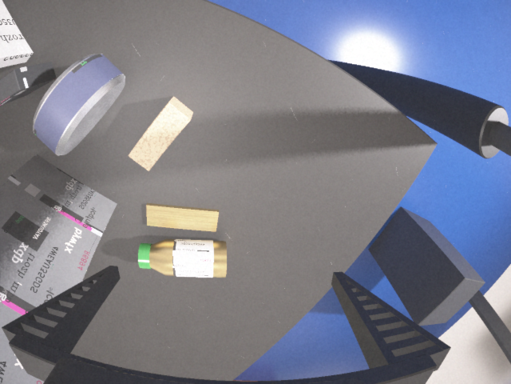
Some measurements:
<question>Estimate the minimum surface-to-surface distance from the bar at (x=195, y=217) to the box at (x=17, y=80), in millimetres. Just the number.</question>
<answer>167</answer>
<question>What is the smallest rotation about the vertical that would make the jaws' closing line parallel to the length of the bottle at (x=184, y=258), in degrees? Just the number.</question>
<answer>7</answer>
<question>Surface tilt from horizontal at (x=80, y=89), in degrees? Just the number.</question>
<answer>37</answer>
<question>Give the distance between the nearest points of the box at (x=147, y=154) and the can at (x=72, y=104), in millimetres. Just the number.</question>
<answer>40</answer>
